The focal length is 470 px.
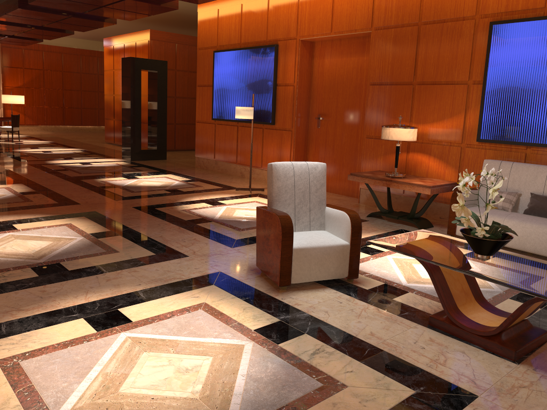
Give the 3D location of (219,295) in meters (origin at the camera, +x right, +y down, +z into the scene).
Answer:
(-0.41, 0.83, 3.60)

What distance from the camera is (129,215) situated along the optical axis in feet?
19.7

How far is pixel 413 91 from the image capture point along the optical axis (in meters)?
6.65

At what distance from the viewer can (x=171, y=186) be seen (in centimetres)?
829

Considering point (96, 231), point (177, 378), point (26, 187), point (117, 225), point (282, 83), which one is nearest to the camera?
point (177, 378)

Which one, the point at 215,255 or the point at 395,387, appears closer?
the point at 395,387

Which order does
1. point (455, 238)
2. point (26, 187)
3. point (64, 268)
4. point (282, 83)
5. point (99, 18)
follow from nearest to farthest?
point (455, 238), point (64, 268), point (26, 187), point (282, 83), point (99, 18)

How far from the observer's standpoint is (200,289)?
369 cm

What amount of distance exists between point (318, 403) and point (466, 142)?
4.72 metres

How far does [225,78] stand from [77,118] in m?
14.6

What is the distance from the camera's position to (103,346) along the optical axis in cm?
277

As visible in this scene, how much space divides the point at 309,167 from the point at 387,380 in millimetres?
2051

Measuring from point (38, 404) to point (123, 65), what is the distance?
10443mm

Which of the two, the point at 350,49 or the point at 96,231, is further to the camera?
the point at 350,49

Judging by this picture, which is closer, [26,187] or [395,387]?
[395,387]

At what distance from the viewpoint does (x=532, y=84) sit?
5.44 meters

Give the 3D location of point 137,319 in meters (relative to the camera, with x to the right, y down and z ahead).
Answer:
(-0.90, 0.88, 3.13)

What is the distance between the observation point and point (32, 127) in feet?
68.0

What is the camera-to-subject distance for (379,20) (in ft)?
22.8

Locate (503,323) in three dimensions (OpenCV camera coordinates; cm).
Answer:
(139, 83, 285)

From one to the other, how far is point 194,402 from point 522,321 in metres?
2.17

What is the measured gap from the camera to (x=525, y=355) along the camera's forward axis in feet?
9.50

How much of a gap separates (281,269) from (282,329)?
67 centimetres
